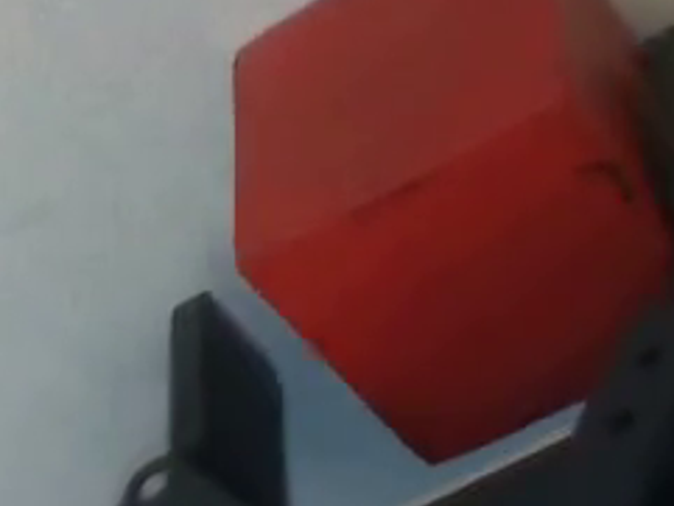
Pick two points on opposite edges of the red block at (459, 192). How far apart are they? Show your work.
True size ≈ 5.5 cm
Edges: (275, 307), (636, 82)
Size in pixels = √((636 − 275)² + (307 − 82)²) = 425 px
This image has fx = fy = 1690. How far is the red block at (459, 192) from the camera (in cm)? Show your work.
Distance = focal length × true size ÷ size in pixels = 1690 × 5.5 ÷ 425 = 21.9 cm
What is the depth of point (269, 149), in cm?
23.0
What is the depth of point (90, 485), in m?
0.324
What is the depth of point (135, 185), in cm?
27.1
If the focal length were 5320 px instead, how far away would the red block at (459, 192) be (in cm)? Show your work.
Distance = focal length × true size ÷ size in pixels = 5320 × 5.5 ÷ 425 = 68.8 cm
